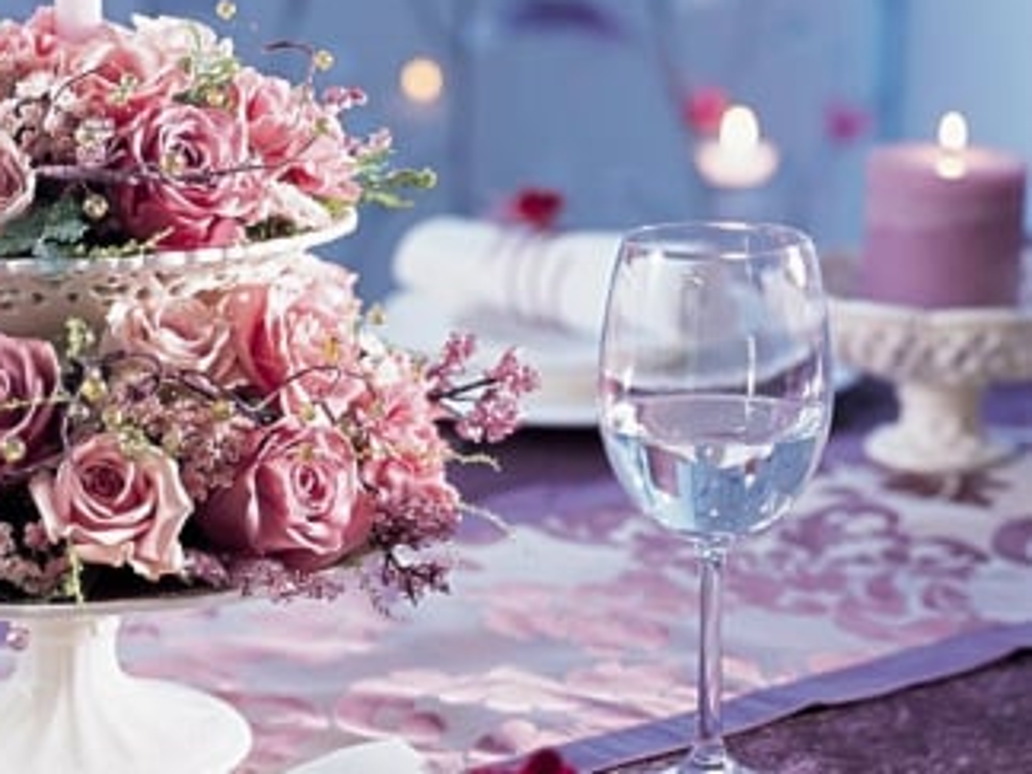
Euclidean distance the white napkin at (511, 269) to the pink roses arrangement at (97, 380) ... 2 ft
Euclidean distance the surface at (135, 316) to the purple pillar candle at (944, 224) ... 2 ft
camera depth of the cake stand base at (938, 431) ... 6 ft
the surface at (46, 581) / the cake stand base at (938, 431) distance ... 2 ft
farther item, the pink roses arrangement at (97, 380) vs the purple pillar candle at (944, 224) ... The purple pillar candle
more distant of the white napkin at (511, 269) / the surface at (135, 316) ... The white napkin at (511, 269)
